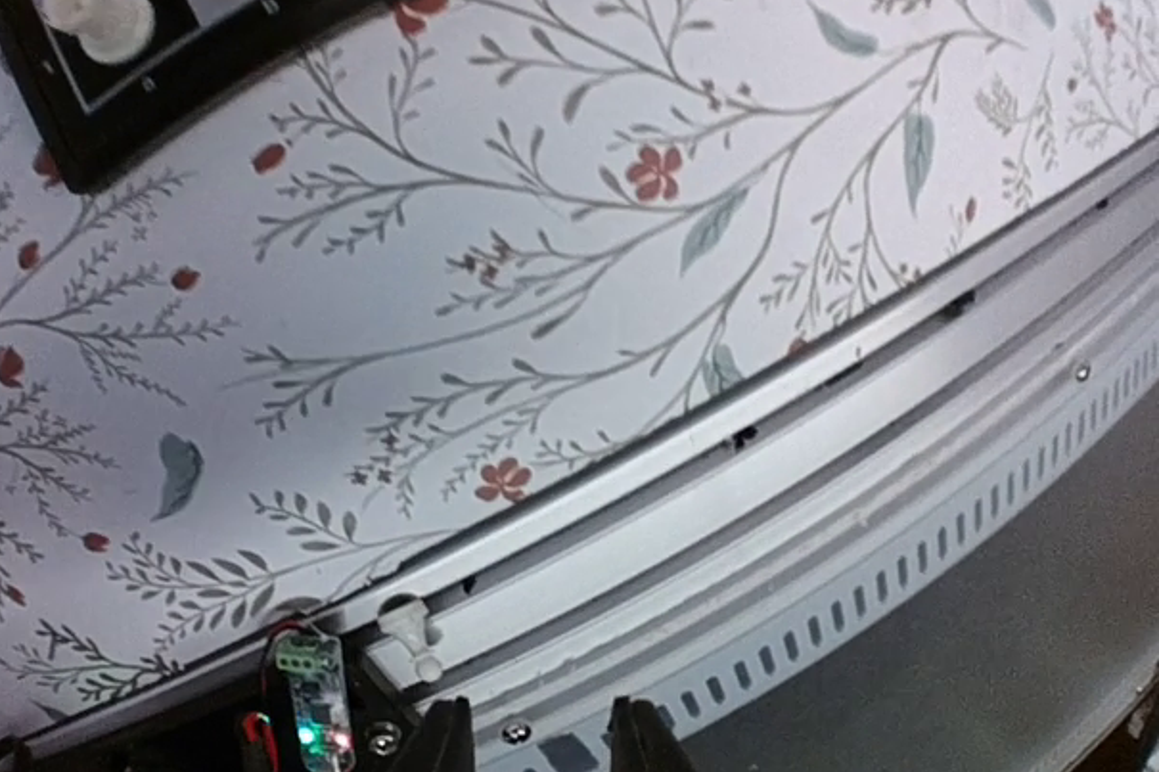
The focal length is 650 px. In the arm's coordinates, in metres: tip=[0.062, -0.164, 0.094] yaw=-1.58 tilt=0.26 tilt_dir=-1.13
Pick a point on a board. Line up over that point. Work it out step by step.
Board: pixel (100, 115)
Going straight down, the gripper lands at: (466, 478)
Gap right in the image ≈ -0.083 m
Gap up in the image ≈ 0.101 m
Image right, in the arm's axes = (cos(yaw), sin(yaw)) = (cos(-1.58), sin(-1.58)) = (-0.009, -1.000)
Image up, in the arm's axes = (-sin(yaw), cos(yaw)) = (1.000, -0.009)
Move = gap right × image right + gap up × image up = -0.083 × (-0.009, -1.000) + 0.101 × (1.000, -0.009) = (0.102, 0.082) m
Goal = tip + move = (0.062, -0.164) + (0.102, 0.082) = (0.164, -0.082) m
Distance to move = √(0.102² + 0.082²) = 0.131 m
Already lined up (within 0.02 m)? 0.131 ≥ 0.02, so no
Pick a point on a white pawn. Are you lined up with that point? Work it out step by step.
White pawn: pixel (110, 20)
Going straight down, the gripper lands at: (466, 478)
Gap right in the image ≈ -0.078 m
Gap up in the image ≈ 0.122 m
Image right, in the arm's axes = (cos(yaw), sin(yaw)) = (cos(-1.58), sin(-1.58)) = (-0.009, -1.000)
Image up, in the arm's axes = (-sin(yaw), cos(yaw)) = (1.000, -0.009)
Move = gap right × image right + gap up × image up = -0.078 × (-0.009, -1.000) + 0.122 × (1.000, -0.009) = (0.123, 0.077) m
Goal = tip + move = (0.062, -0.164) + (0.123, 0.077) = (0.185, -0.087) m
Distance to move = √(0.123² + 0.077²) = 0.145 m
Lined up (within 0.02 m)? 0.145 ≥ 0.02, so no
